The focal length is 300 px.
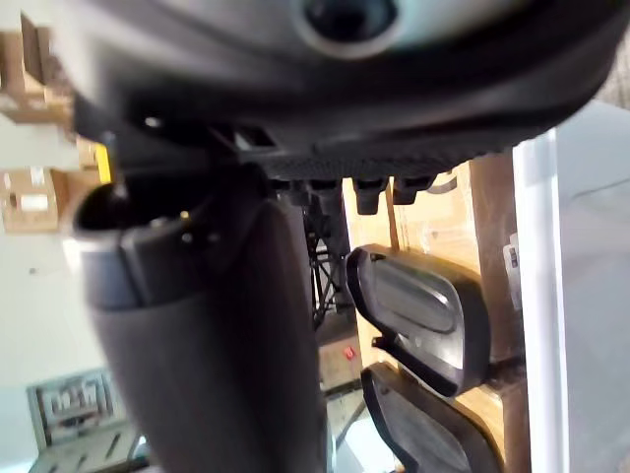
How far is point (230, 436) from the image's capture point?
0.192ft

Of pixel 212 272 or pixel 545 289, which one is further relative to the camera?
pixel 545 289

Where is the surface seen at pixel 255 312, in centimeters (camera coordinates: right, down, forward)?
(-1.3, 1.4, 5.8)

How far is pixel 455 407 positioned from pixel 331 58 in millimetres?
406

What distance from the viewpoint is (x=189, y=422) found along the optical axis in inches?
2.20

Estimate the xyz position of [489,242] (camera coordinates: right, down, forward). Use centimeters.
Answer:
(15.9, 0.1, 28.3)

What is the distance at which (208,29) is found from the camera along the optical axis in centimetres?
3.9

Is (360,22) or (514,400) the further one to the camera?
(514,400)

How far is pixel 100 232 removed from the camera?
4.7 cm

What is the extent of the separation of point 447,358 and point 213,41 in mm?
362

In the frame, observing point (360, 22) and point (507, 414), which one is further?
point (507, 414)

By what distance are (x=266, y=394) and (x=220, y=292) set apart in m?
0.026

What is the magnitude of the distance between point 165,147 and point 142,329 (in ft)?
0.103

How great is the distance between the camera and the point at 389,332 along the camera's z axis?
17.15 inches

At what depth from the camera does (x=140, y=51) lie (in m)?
0.043

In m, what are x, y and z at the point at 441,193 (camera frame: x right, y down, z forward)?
(0.125, -0.050, 0.310)

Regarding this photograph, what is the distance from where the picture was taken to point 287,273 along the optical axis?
6.7 centimetres

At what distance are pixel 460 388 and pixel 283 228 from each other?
1.097ft

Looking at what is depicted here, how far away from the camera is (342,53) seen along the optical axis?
1.68 inches

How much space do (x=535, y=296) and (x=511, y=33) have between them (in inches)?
10.54

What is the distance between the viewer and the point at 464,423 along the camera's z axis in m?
0.332
